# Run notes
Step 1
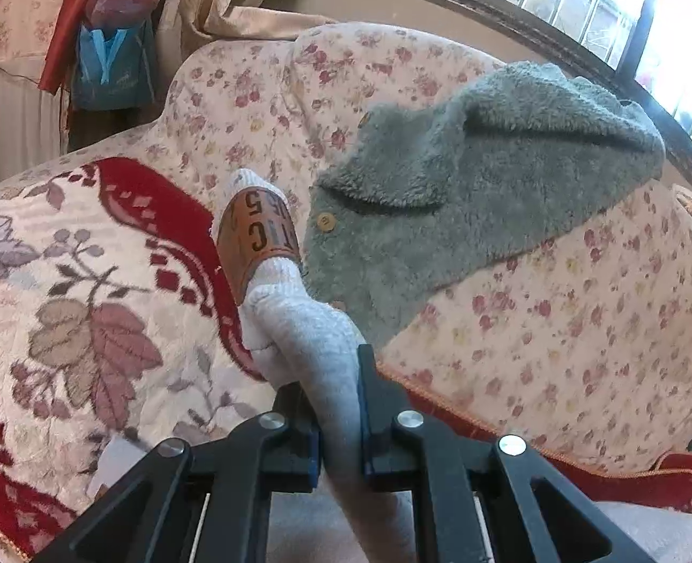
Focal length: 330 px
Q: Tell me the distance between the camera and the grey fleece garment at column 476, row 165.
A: About 0.408 metres.
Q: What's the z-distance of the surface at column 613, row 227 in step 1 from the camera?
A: About 0.401 metres.
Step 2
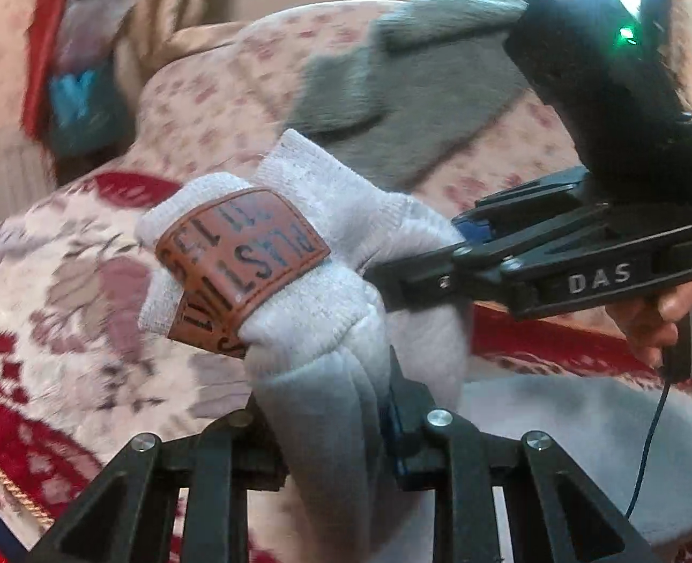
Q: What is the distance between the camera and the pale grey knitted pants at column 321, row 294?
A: About 0.090 metres.
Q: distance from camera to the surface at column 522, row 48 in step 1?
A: About 0.564 metres.
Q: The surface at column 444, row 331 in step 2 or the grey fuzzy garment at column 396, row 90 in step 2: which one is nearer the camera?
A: The surface at column 444, row 331 in step 2.
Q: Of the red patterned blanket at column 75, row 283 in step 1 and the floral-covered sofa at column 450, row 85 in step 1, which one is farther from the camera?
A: The floral-covered sofa.
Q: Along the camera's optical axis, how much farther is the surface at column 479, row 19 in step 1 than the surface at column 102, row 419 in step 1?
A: About 0.317 metres.
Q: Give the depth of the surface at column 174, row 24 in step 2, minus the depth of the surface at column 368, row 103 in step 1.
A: 0.073 metres.
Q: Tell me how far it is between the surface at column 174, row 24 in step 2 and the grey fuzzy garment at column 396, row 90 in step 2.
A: About 0.554 metres.
